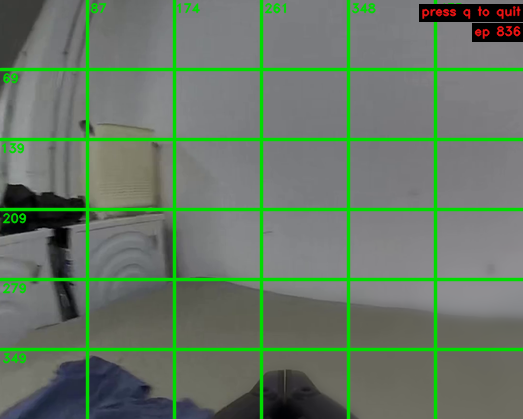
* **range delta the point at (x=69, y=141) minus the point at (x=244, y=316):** 77 cm
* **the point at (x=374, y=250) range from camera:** 103 cm
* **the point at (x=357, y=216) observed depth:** 107 cm
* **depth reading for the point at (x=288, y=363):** 60 cm
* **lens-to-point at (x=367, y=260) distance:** 104 cm
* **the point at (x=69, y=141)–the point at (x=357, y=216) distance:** 198 cm
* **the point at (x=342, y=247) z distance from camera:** 110 cm
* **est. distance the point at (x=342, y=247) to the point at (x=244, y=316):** 50 cm
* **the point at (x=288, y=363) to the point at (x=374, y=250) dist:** 63 cm
